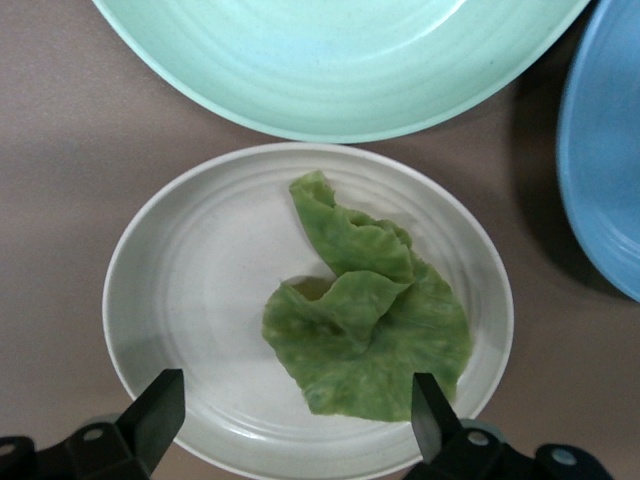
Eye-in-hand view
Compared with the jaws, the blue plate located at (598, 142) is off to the right.
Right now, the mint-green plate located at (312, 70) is 5.2 inches from the gripper tips.
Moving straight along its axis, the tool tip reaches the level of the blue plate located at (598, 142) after 0.5 inches.
